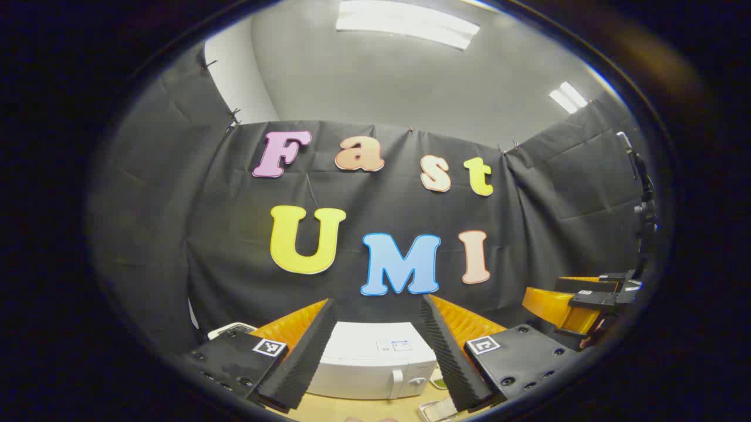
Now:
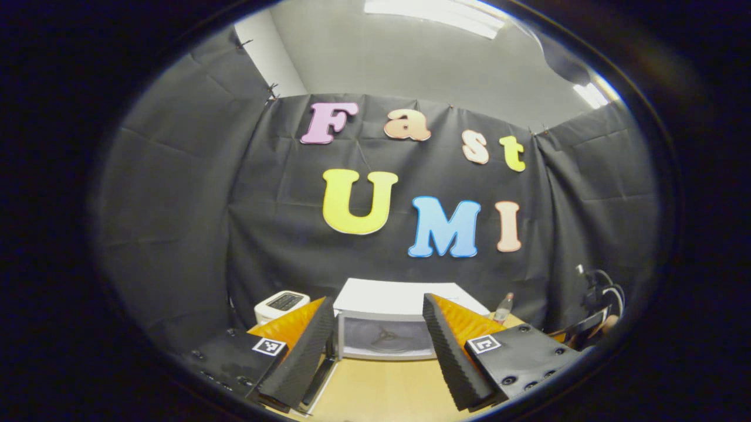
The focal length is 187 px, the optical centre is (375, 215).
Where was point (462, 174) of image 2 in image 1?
[420, 205]
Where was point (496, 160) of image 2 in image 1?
[460, 186]
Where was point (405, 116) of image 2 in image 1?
[358, 144]
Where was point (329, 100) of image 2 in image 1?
[284, 128]
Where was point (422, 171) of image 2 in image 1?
[374, 205]
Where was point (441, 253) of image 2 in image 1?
[398, 291]
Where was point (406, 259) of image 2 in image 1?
[359, 297]
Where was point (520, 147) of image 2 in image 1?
[487, 169]
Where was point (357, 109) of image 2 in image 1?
[310, 139]
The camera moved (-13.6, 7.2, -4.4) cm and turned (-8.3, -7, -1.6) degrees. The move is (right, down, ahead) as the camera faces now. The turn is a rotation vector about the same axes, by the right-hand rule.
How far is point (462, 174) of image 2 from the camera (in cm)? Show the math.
Match in image 1: (420, 205)
Lens distortion: too large to triangulate
Estimated depth ≈ 91.9 cm
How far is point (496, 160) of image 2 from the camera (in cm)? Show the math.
Match in image 1: (460, 186)
Lens distortion: too large to triangulate
Estimated depth ≈ 92.5 cm
